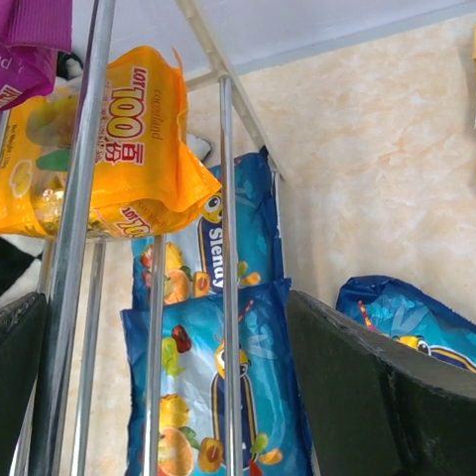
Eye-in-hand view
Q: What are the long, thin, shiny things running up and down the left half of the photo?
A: Metal rods of a rack
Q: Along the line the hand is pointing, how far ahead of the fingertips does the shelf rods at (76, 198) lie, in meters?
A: 0.031
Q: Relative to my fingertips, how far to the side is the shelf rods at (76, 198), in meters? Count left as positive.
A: 0.032
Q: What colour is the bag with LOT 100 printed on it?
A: Orange-yellow
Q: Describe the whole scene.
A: The view looks down past a metal rack holding packaged snacks, including a bag printed with LOT 100 and part of a purple package. Below it, blue Slendy bags with fruit pictures lie on a pale, marbled floor. Dark gripper fingers show at the lower left and lower right.
